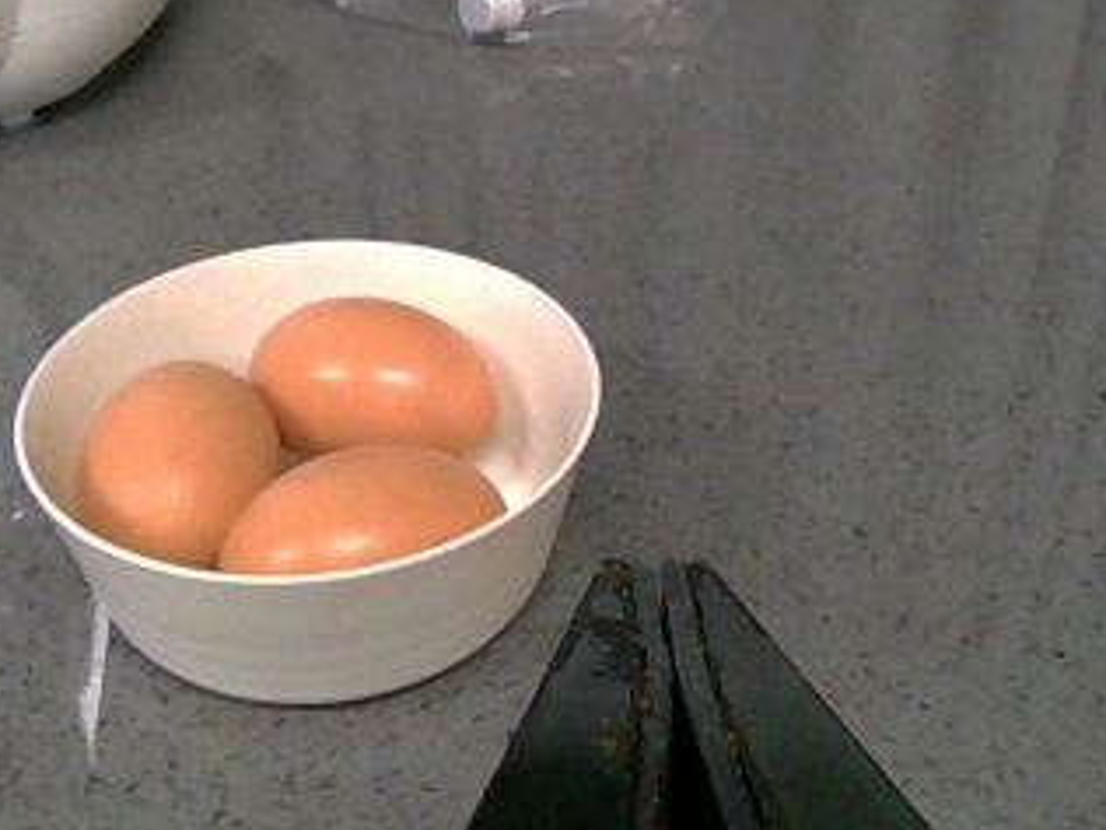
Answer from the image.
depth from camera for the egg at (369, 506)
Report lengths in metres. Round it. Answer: The depth is 0.26 m.
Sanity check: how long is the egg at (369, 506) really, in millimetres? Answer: Roughly 50 mm.
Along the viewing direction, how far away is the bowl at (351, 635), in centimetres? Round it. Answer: Depth: 25 cm.
